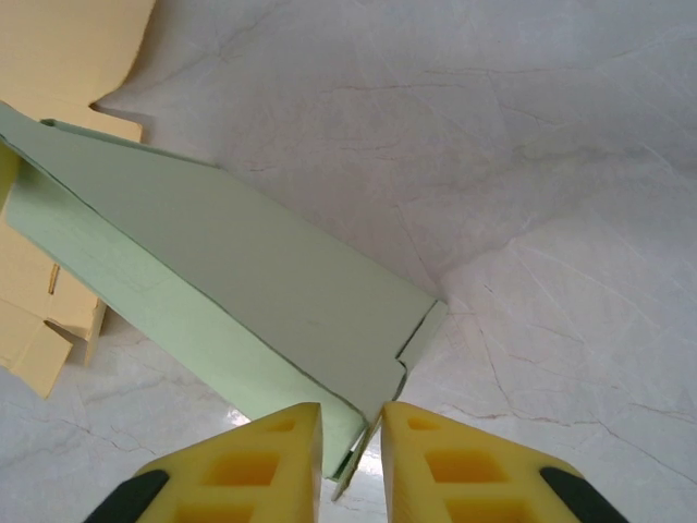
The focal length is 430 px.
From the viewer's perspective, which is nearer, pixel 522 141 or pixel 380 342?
pixel 380 342

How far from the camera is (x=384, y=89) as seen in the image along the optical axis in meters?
0.216

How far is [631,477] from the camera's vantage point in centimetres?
18.7

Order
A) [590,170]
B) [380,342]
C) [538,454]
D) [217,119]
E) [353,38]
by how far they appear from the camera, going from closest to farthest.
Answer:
[538,454]
[380,342]
[590,170]
[353,38]
[217,119]

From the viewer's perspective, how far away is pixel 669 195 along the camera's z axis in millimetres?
182

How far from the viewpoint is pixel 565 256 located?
0.194 m

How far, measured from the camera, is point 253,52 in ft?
0.777

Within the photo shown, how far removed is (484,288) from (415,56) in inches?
4.70

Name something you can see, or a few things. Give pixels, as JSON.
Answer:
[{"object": "green box", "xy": [218, 283]}]

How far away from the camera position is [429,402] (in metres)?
0.211

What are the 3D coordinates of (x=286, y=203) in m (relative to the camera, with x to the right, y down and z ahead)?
(-0.031, -0.032, 0.232)

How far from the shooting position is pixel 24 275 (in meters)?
0.282

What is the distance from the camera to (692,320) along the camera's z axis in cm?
18.0

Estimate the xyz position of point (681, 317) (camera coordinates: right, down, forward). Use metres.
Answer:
(0.145, 0.023, 0.181)

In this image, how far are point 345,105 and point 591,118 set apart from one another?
0.116 metres

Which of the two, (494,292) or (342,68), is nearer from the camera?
(494,292)

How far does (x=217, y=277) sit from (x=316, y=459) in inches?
2.04

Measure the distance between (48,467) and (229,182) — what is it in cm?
23.3
